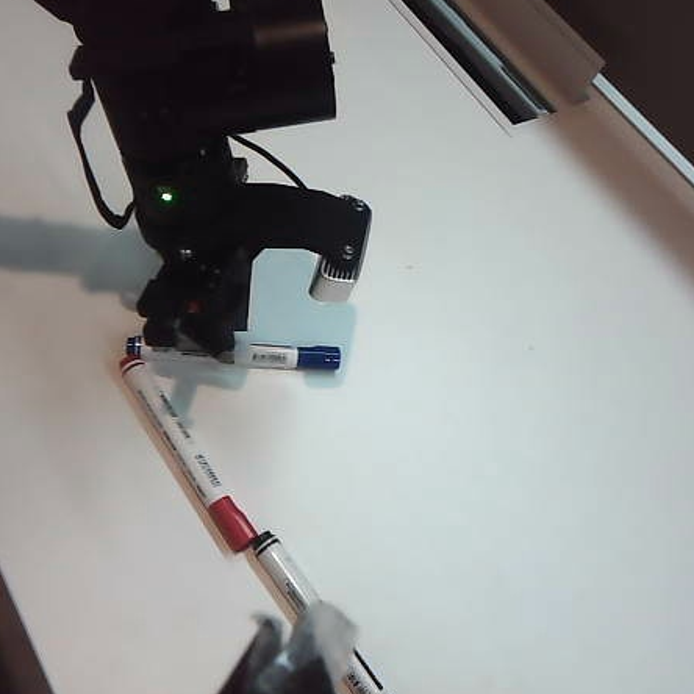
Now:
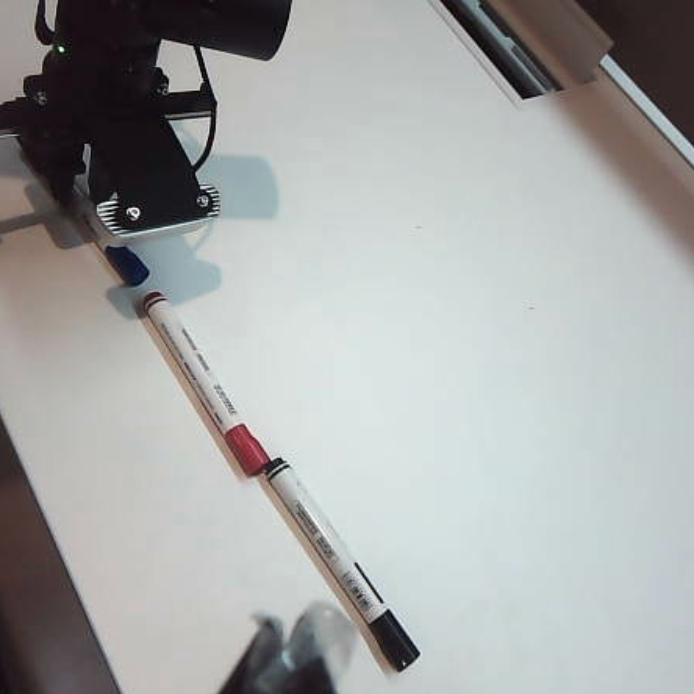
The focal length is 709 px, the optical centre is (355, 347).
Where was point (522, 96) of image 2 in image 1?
[513, 120]
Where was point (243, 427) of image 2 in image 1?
[227, 499]
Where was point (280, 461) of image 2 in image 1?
[268, 535]
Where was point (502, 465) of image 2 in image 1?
[506, 522]
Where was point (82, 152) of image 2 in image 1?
moved
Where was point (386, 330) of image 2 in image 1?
[378, 381]
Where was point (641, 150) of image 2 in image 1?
[639, 171]
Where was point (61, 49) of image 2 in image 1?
moved
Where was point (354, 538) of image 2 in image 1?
[349, 615]
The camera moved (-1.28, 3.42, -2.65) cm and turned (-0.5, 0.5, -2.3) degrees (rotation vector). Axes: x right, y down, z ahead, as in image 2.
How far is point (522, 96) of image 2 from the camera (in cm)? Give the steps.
In image 1: (513, 120)
Lens distortion: small
Without the rotation = (513, 120) rotated by (0.5, -0.5, 2.3) degrees = (516, 120)
Parallax in y = 120 - 96 = 24 px
Pixels from centre = 120 - 347 = -227 px
Depth = (focal length * move down - pixels from centre * move ahead) / parallax = (709 * 3.42 - (-227) * (-2.65)) / 24 = (2424.78 - 601.55) / 24 = 1823.23 / 24 = 76.0 cm
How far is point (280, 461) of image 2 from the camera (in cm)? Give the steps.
In image 1: (268, 535)
Lens distortion: small
Without the rotation = (268, 535) rotated by (0.5, -0.5, 2.3) degrees = (255, 525)
Parallax in y = 525 - 461 = 64 px
Pixels from centre = 525 - 347 = 178 px
Depth = (focal length * move down - pixels from centre * move ahead) / parallax = (709 * 3.42 - 178 * (-2.65)) / 64 = (2424.78 - (-471.7)) / 64 = 2896.48 / 64 = 45.3 cm
